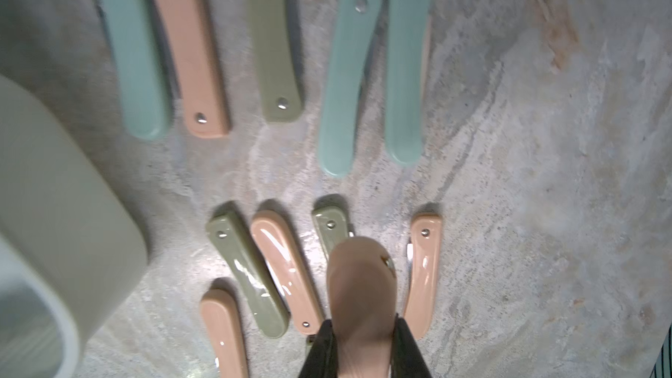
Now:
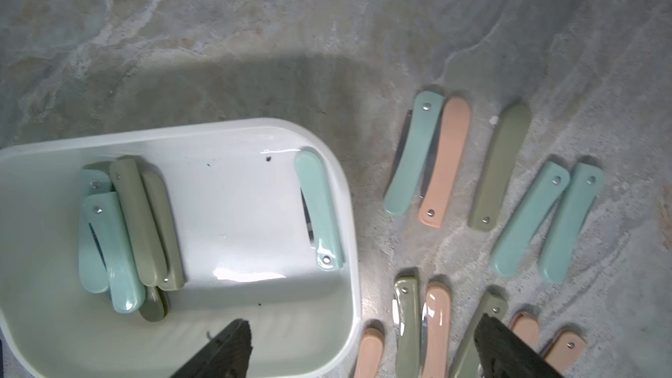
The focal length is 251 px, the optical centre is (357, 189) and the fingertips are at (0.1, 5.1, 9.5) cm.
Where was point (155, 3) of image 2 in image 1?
out of view
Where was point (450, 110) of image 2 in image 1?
out of view
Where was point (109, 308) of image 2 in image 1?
out of view
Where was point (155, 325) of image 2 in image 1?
out of view
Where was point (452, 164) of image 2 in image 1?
[191, 29]
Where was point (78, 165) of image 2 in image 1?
out of view
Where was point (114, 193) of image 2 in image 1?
out of view
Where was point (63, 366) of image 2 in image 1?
out of view
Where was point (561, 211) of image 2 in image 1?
[388, 56]
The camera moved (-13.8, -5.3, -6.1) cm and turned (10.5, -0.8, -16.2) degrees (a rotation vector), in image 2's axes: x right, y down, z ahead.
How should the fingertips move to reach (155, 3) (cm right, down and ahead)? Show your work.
In image 1: out of view, so can't triangulate
Depth by eye ≈ 19.1 cm
Right of the camera ≈ -15.5 cm
Down from the camera ≈ -13.2 cm
From the fingertips = (right, down, depth) - fingertips = (-15.5, -13.2, 19.1) - (0.1, 5.1, 9.5) = (-15.6, -18.3, 9.6) cm
Between the fingers? no
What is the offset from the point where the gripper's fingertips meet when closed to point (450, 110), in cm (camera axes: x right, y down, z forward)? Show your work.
In image 1: out of view, so can't triangulate
Depth by eye ≈ 19.9 cm
Right of the camera ≈ 7.3 cm
Down from the camera ≈ -5.8 cm
From the fingertips = (right, down, depth) - fingertips = (7.3, -5.8, 19.9) - (0.1, 5.1, 9.5) = (7.2, -10.9, 10.4) cm
Between the fingers? no
